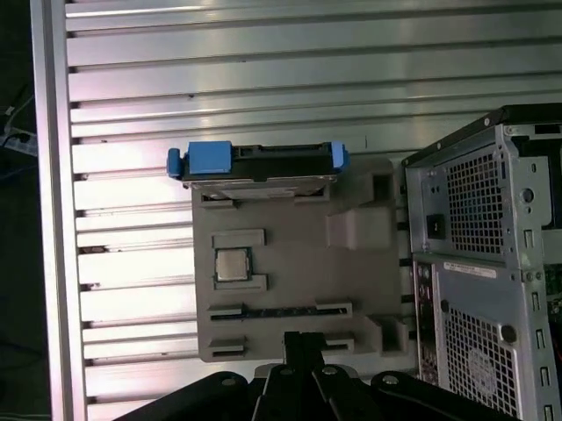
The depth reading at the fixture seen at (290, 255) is 36.9 centimetres.
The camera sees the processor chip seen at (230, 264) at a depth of 35.8 centimetres.
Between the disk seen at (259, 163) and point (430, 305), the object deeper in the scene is point (430, 305).
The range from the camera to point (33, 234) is 117.0 centimetres.
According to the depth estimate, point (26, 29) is 120.9 centimetres from the camera.
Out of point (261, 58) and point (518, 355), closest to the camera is point (518, 355).
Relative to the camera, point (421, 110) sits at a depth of 38.8 centimetres.
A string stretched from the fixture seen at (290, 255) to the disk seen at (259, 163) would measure 16.5 centimetres.
